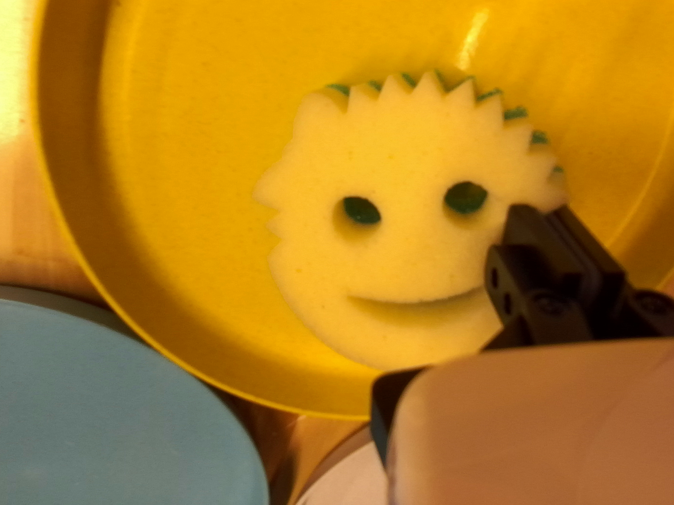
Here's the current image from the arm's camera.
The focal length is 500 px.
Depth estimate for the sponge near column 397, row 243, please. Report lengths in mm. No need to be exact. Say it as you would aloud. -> One hundred fifty-nine millimetres.
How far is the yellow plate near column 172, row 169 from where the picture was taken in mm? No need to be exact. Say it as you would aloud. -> One hundred ninety-three millimetres.
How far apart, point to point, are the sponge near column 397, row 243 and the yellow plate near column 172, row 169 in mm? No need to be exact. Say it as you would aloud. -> Ninety-four millimetres.
